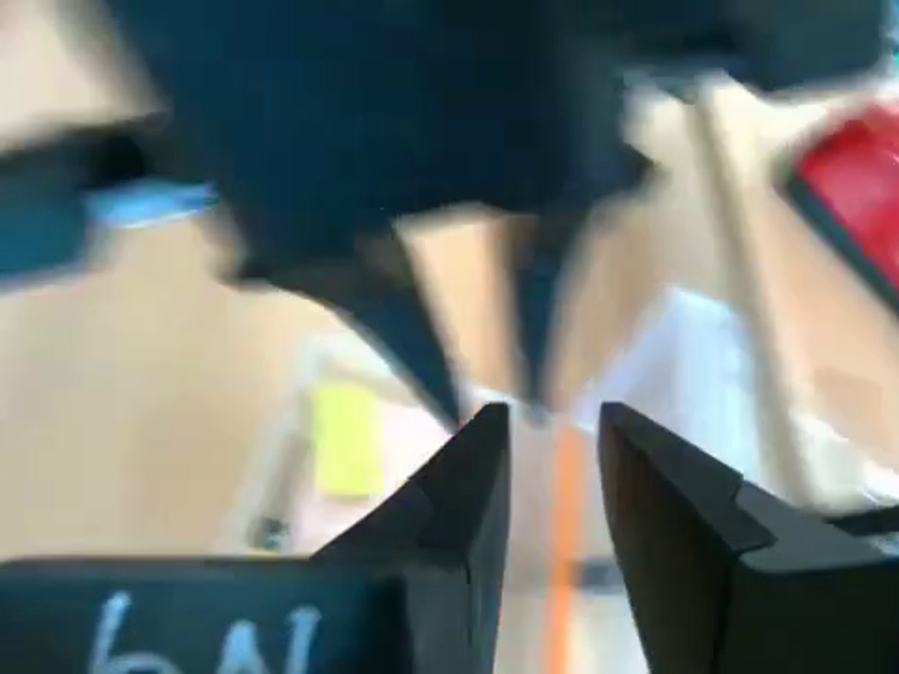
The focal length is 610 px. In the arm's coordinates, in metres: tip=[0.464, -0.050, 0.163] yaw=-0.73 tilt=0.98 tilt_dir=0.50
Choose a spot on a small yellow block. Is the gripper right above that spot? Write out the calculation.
Small yellow block: pixel (347, 437)
Where the gripper would land: (330, 576)
Offset right in the image ~ -0.002 m
Offset up in the image ~ 0.056 m
Image right, in the arm's axes = (cos(yaw), sin(yaw)) = (cos(-0.73), sin(-0.73)) = (0.745, -0.667)
Image up, in the arm's axes = (-sin(yaw), cos(yaw)) = (0.667, 0.745)
Move = offset right * image right + offset up * image up = -0.002 * (0.745, -0.667) + 0.056 * (0.667, 0.745) = (0.036, 0.043) m
Target = tip + move = (0.464, -0.050) + (0.036, 0.043) = (0.500, -0.007) m
Length of the move = sqrt(0.036**2 + 0.043**2) = 0.056 m
Lined up (within 0.02 m)? 0.056 >= 0.02, so no
